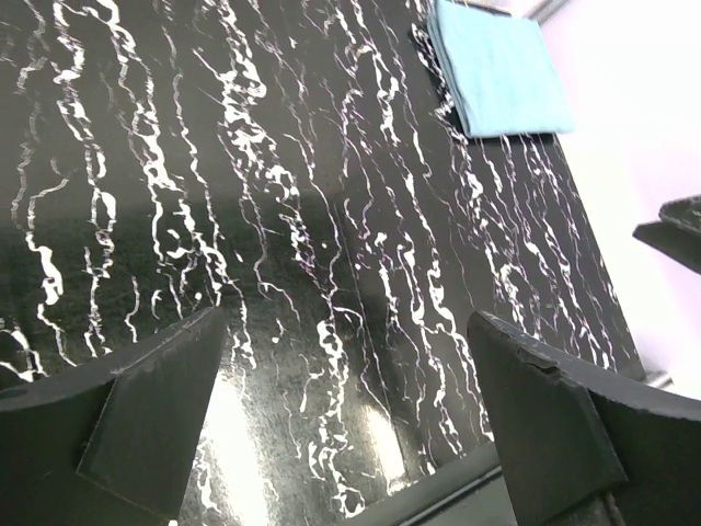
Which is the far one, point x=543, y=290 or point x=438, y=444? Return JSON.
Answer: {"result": "point x=543, y=290"}
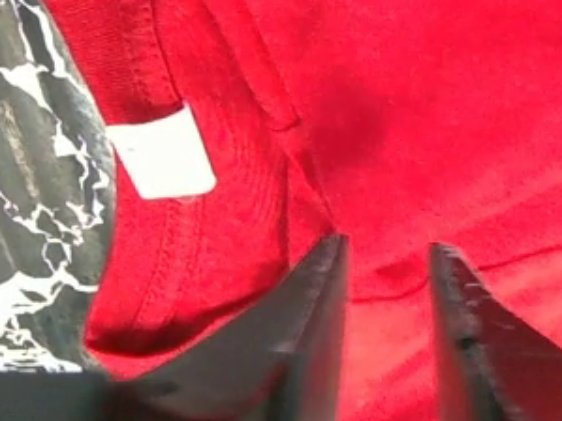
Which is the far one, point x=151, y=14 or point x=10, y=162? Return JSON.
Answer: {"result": "point x=10, y=162"}
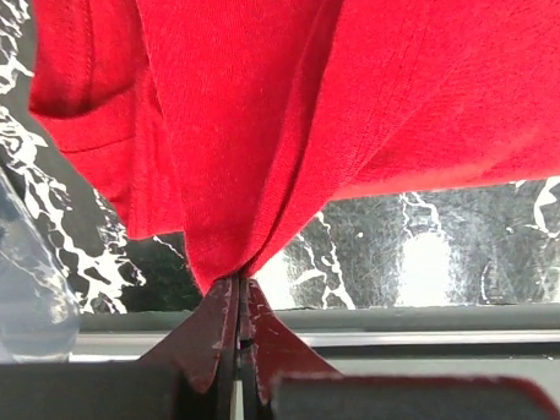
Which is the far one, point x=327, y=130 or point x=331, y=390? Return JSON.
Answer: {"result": "point x=327, y=130"}
